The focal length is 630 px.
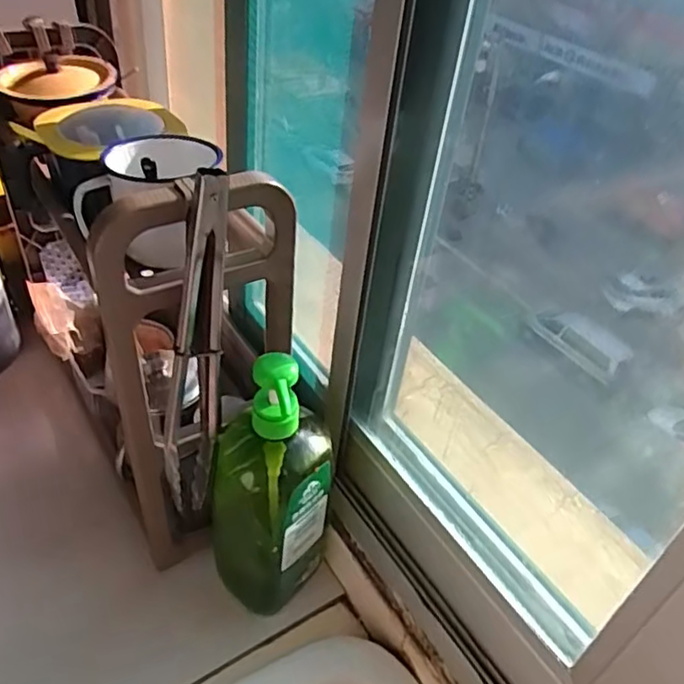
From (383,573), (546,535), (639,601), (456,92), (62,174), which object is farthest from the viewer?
(546,535)

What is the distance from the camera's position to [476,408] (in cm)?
75.5

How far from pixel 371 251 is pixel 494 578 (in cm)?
26.5

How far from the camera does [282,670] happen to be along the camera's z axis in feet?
1.775

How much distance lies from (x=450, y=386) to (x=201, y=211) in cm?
46.7

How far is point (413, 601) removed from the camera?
1.790 ft

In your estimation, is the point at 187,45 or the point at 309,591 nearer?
the point at 309,591

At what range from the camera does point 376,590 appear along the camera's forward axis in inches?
22.69

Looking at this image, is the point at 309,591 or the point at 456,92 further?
the point at 309,591

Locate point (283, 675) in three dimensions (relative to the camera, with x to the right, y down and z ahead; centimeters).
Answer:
(-5.0, 28.6, 53.6)

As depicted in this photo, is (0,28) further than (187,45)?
No

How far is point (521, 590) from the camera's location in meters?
0.457

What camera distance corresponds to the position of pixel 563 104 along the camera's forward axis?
412mm

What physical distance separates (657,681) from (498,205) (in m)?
0.323

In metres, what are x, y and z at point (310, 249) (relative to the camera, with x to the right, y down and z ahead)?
(-0.043, -0.126, 0.859)

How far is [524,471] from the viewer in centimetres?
69.6

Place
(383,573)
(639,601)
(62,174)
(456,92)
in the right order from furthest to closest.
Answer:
(383,573)
(62,174)
(456,92)
(639,601)

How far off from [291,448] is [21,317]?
21.11 inches

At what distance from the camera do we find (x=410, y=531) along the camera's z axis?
55.0 cm

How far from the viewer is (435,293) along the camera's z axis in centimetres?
52.0

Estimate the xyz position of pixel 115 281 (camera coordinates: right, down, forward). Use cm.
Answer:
(-15.1, -4.0, 41.7)

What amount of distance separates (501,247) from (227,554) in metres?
0.376

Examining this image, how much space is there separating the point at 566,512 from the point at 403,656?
231mm
